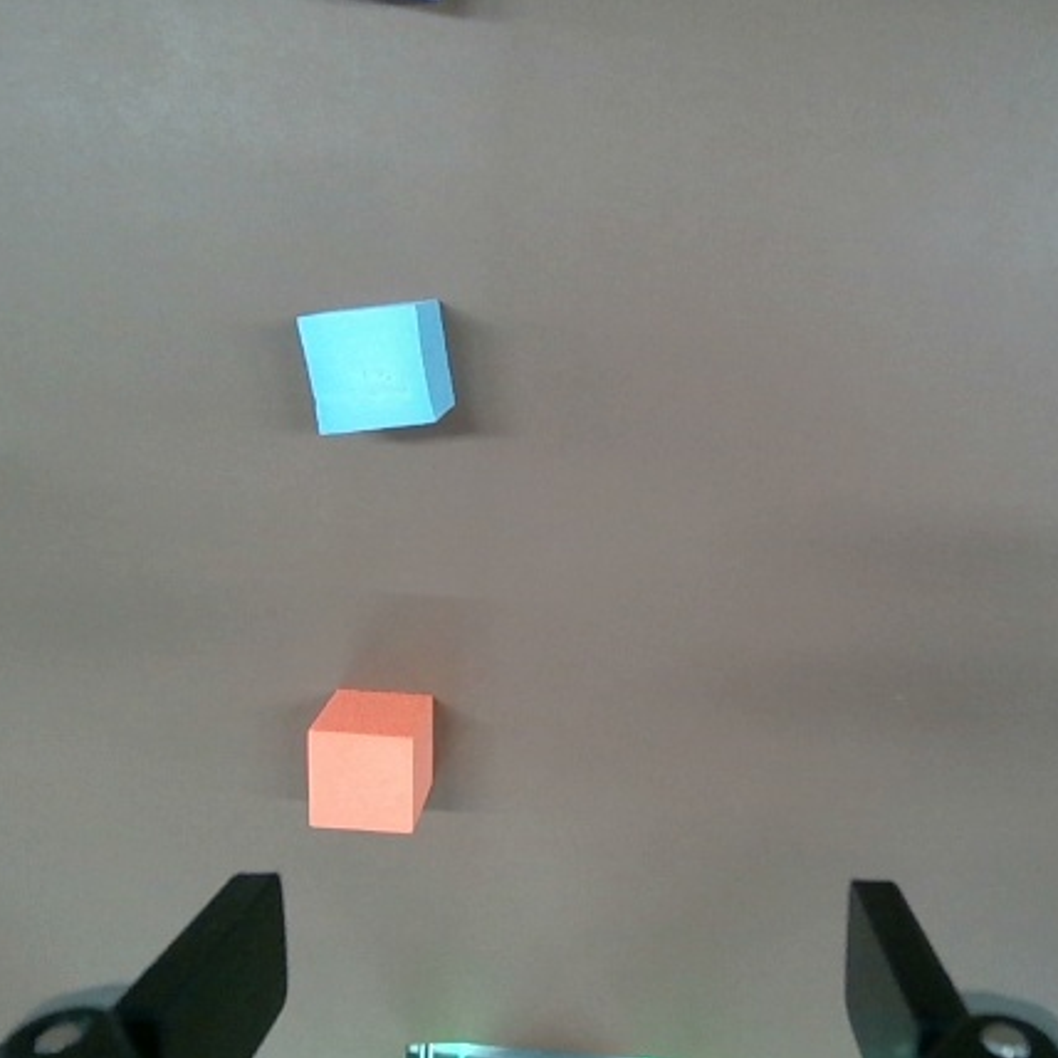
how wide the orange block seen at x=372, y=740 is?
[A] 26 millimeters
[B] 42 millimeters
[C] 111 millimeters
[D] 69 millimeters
D
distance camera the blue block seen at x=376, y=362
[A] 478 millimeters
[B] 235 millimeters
A
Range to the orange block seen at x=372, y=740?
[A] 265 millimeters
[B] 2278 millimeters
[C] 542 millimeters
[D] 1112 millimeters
C
